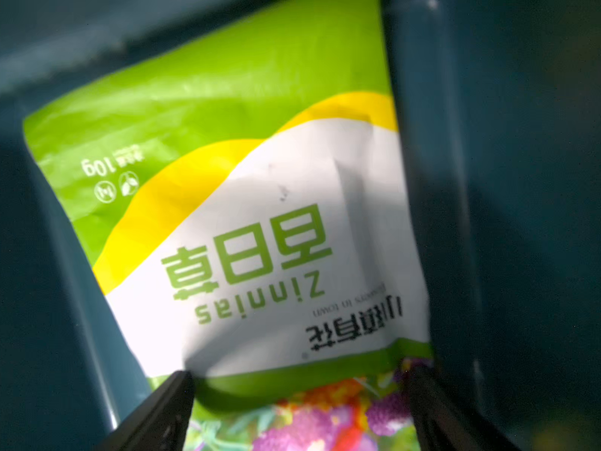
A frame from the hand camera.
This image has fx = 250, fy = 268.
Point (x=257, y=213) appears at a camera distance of 9 centimetres.
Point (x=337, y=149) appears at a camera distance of 8 centimetres.
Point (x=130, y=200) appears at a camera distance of 8 centimetres.
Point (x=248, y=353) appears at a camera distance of 9 centimetres.
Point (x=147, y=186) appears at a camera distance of 8 centimetres.
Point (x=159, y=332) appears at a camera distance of 9 centimetres.
